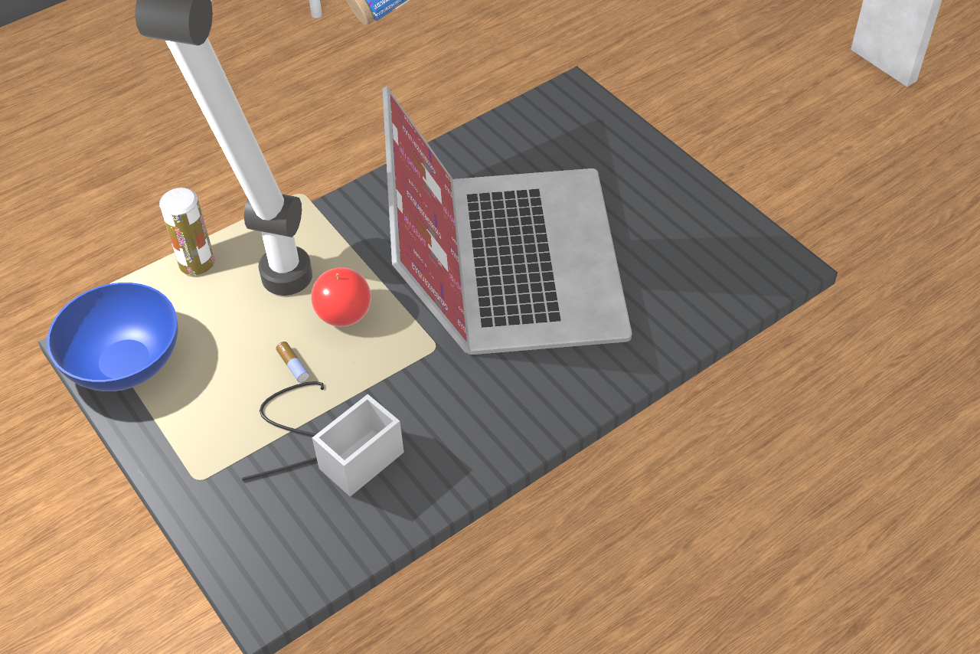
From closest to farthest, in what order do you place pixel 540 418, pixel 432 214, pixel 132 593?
pixel 540 418
pixel 432 214
pixel 132 593

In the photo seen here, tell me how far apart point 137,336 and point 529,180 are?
2.059ft

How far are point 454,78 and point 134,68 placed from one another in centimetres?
81.4

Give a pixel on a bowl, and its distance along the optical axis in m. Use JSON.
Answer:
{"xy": [113, 336], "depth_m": 1.738}

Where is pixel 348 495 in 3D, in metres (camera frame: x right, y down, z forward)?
(-0.179, 0.214, 1.574)

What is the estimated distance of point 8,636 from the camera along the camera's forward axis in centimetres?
216.7

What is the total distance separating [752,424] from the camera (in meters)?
2.420

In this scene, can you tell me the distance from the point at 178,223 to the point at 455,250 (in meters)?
0.390

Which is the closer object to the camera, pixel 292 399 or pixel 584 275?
pixel 292 399

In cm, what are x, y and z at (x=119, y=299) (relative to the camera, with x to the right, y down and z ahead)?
(-51.7, -3.8, 173.5)

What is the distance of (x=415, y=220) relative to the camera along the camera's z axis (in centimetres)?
167.5

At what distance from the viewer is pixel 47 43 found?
3220 millimetres

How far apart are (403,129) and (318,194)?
111.2cm

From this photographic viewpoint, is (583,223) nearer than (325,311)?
No

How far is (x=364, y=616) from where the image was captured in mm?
2179

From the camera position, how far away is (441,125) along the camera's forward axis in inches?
117.70

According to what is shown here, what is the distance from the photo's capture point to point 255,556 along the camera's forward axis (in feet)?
4.994

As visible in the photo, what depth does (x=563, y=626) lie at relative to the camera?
215.9 cm

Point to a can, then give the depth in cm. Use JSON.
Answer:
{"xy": [187, 231], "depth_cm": 174.1}
